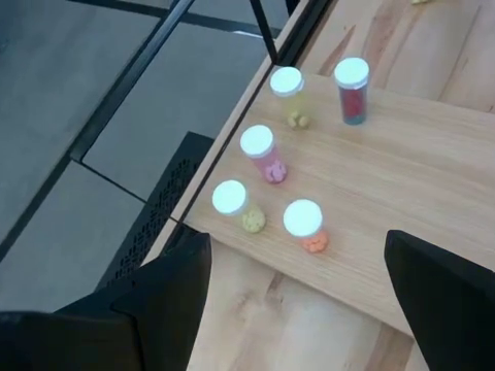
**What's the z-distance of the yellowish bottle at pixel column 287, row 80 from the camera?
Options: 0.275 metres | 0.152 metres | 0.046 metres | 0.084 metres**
0.275 metres

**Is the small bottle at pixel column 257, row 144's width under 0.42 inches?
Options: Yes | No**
No

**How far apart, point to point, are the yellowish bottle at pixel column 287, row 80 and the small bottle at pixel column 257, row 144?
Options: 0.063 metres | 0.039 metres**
0.063 metres

